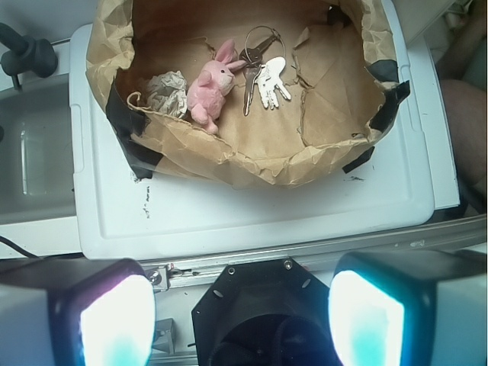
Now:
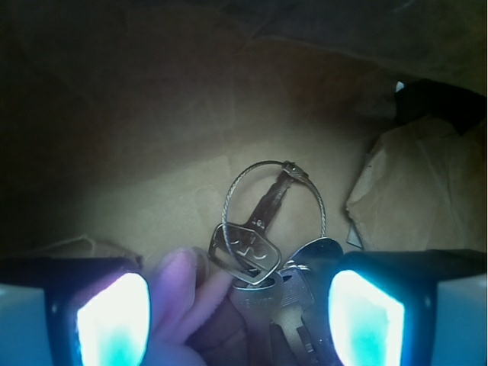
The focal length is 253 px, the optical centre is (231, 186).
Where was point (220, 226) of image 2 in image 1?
[245, 48]
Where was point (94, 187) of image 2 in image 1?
[206, 26]
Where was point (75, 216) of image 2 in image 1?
[198, 34]
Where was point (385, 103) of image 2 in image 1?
[323, 14]
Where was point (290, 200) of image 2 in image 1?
[273, 45]
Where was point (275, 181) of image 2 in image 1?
[269, 37]
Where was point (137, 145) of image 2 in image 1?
[223, 13]
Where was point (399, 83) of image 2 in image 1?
[330, 6]
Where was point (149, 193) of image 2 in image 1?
[223, 32]
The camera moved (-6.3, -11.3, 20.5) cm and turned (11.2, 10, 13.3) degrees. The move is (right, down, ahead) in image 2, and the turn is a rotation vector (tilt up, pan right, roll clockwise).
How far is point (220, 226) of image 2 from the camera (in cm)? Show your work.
Same point in image 1: (245, 48)
Lens distortion: small
Corrected for the turn = (245, 48) rotated by (-11.2, -10, -13.3) degrees = (177, 110)
Shift in y = 110 - 226 = -116 px
Pixels from centre = 110 - 186 = -76 px
Depth = (focal length * move down - pixels from centre * move ahead) / shift = (253 * (-11.3) - (-76) * 20.5) / (-116) = (-2858.9 - (-1558)) / (-116) = -1300.9 / (-116) = 11.2 cm
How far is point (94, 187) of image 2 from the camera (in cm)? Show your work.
Same point in image 1: (206, 26)
Lens distortion: too large to triangulate
Depth ~ 9.9 cm
